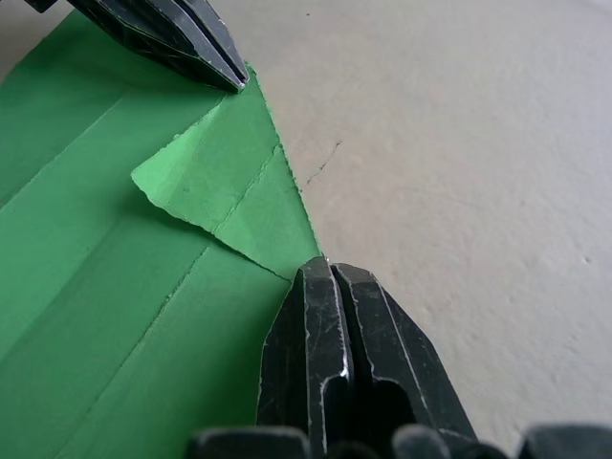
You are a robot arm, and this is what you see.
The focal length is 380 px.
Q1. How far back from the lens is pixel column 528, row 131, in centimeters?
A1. 12.6 centimeters

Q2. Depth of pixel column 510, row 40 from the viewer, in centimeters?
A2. 15.0 centimeters

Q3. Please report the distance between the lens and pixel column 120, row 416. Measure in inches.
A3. 3.4 inches

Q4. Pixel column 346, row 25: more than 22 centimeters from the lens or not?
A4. Nope

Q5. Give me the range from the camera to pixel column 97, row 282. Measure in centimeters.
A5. 10.5 centimeters

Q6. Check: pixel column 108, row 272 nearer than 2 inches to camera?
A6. Nope

